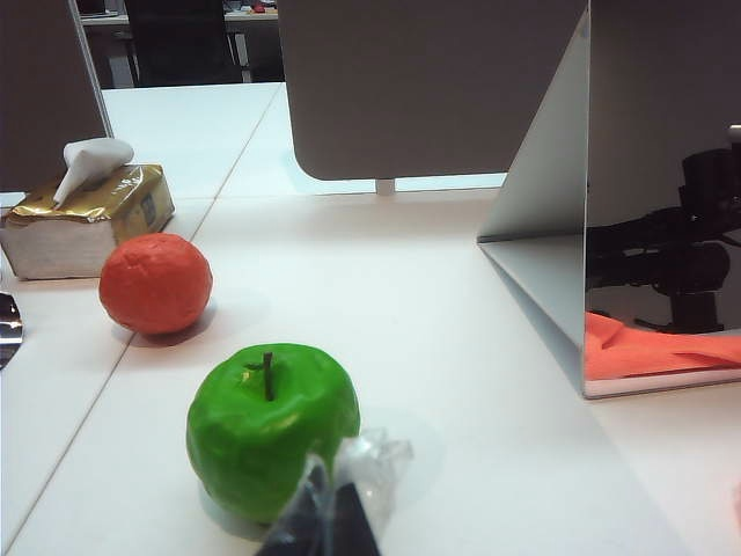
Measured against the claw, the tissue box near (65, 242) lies left.
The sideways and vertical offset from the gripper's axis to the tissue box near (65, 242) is 25.9 centimetres to the left and 10.9 centimetres down.
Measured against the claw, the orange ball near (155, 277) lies left.
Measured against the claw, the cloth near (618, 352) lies right.
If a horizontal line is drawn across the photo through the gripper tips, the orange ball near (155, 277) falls above it.
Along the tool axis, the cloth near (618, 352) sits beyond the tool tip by 18.6 centimetres.
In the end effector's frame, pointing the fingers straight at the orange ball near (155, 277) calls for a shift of 14.1 centimetres to the left and 8.8 centimetres down.
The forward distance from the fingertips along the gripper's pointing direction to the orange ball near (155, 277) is 23.9 centimetres.
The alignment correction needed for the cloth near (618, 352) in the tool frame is 14.6 centimetres to the right and 10.7 centimetres down.
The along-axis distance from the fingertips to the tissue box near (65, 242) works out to 33.7 centimetres.
